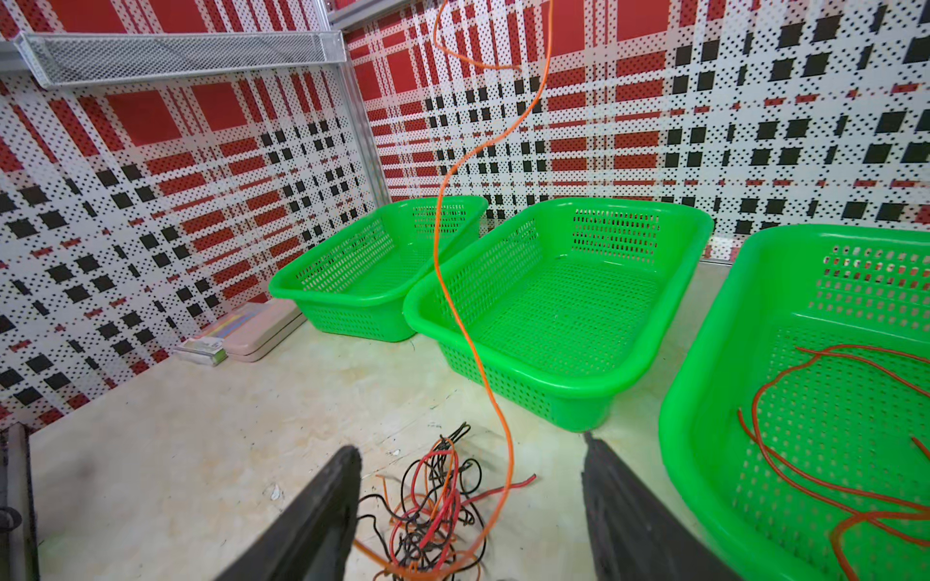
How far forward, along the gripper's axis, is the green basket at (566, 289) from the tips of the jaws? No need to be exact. about 390 mm
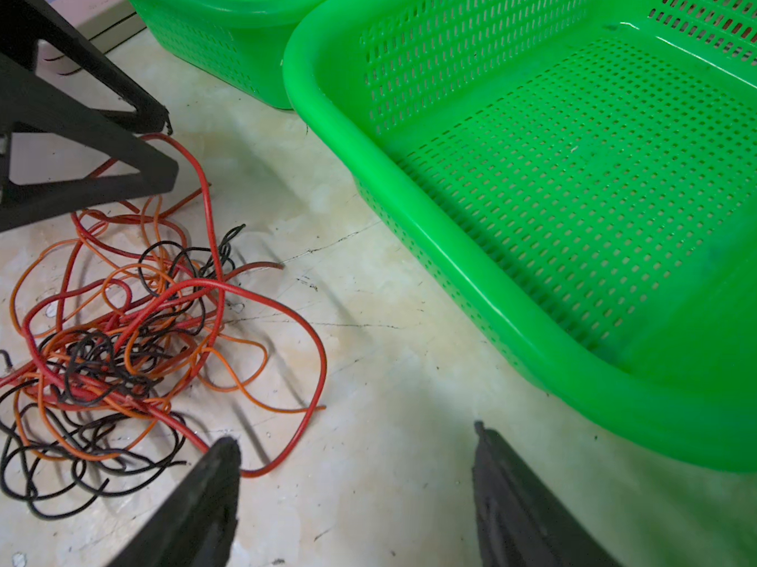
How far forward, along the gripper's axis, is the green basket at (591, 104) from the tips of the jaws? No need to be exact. about 258 mm
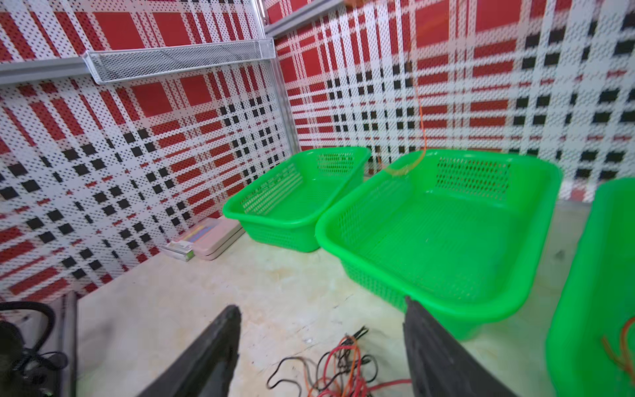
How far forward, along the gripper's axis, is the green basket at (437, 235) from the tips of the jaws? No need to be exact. about 280 mm
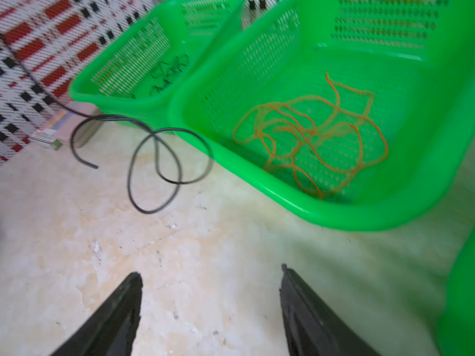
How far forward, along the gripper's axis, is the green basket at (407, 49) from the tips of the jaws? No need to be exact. about 290 mm
